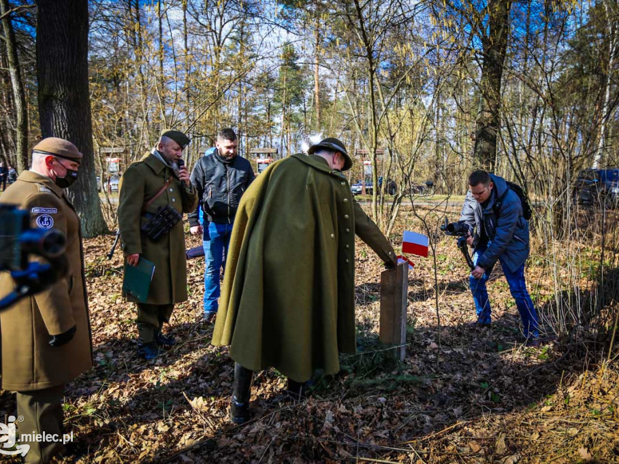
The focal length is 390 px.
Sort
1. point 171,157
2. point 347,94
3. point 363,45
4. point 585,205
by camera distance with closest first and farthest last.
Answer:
point 171,157 < point 585,205 < point 363,45 < point 347,94

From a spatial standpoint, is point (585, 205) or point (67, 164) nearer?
point (67, 164)

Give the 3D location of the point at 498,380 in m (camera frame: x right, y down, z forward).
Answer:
(1.74, 1.38, 3.67)

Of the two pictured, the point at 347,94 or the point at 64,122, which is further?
the point at 347,94

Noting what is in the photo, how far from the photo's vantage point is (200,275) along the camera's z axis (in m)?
7.04

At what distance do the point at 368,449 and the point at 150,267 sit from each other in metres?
2.59

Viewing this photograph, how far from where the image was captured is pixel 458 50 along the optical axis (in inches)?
282

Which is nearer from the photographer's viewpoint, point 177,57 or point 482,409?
point 482,409

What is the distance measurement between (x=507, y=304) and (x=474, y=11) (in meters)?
4.72

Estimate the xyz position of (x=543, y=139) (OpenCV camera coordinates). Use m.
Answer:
(4.09, -1.62, 6.93)

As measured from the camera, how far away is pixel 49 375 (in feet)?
8.69

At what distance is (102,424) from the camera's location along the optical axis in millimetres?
3216

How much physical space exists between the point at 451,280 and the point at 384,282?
164 inches

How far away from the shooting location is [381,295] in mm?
3573

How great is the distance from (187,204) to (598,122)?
6348 millimetres

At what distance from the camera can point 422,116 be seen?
8297 millimetres

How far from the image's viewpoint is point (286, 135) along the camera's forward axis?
26096mm

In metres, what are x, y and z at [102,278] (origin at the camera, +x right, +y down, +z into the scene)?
(-3.57, 0.80, 6.77)

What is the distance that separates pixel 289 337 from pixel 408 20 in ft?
21.7

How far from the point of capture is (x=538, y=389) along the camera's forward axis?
137 inches

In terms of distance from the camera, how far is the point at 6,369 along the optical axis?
2.62m

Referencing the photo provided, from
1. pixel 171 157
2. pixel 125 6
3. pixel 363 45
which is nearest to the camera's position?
pixel 171 157

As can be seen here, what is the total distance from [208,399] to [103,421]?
33.3 inches
